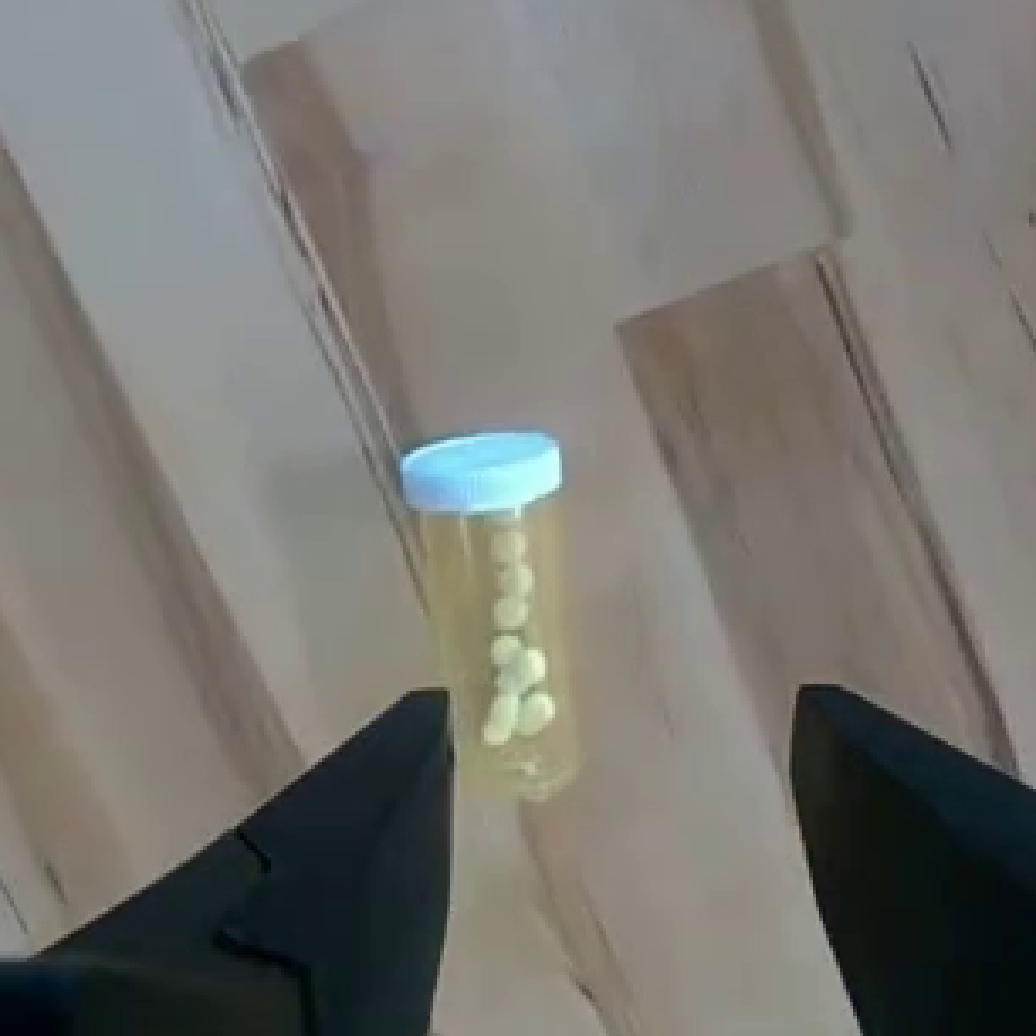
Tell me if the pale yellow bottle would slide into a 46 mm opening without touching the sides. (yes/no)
Yes
